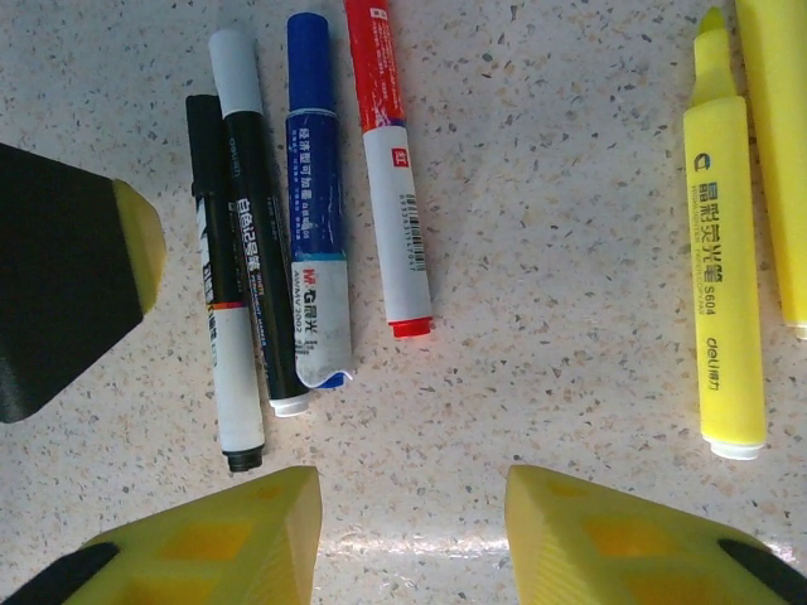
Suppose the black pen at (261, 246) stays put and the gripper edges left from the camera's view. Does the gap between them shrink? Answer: yes
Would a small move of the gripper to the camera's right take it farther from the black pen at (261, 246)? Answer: yes
